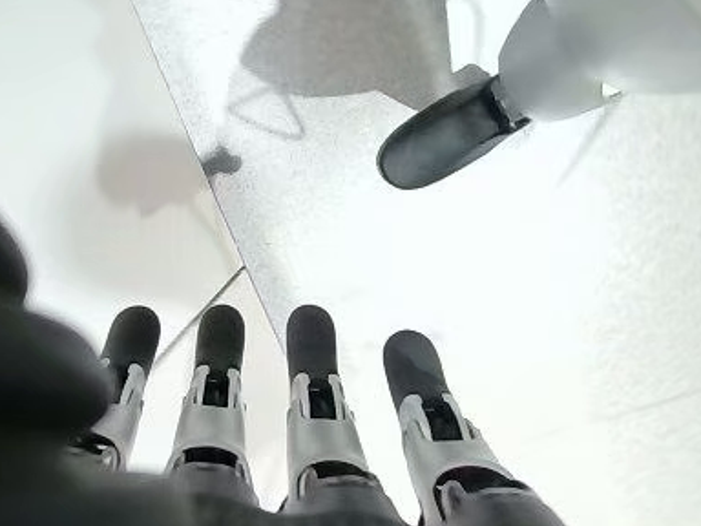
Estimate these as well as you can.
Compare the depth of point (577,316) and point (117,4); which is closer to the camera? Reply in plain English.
Point (117,4).
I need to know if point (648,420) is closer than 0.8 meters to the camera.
Yes.
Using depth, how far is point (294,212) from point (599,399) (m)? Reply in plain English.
My estimate is 0.368 meters.
